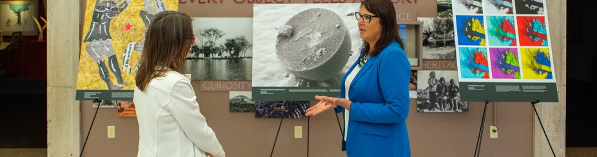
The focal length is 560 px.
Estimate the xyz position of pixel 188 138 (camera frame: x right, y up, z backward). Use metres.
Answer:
(-0.44, -0.24, -2.23)

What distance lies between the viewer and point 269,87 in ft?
15.0

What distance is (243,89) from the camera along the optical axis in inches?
200

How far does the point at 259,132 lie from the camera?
5.14m

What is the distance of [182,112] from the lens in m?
2.14

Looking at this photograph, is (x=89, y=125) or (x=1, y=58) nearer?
(x=89, y=125)

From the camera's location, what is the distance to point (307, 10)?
462 cm

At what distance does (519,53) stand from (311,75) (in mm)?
1610

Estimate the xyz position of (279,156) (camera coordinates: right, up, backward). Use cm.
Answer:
(-17, -71, -514)

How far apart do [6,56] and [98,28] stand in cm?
277

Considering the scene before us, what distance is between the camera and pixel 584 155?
19.4 feet

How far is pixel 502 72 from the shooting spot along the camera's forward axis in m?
4.20

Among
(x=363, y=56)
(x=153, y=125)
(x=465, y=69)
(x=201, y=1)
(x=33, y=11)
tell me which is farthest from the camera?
(x=33, y=11)

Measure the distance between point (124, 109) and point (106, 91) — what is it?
69 cm

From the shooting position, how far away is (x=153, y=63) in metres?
2.22

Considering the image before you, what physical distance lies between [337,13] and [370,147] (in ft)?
6.68

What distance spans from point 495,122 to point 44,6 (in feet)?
16.7

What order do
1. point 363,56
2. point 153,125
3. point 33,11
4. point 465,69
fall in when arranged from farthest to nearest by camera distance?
point 33,11 → point 465,69 → point 363,56 → point 153,125

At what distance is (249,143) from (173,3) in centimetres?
148

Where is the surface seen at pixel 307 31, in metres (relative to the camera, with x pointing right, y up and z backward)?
(0.07, 0.38, -4.56)

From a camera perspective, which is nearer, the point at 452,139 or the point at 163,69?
the point at 163,69

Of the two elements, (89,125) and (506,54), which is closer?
(506,54)

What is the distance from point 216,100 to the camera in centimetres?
511
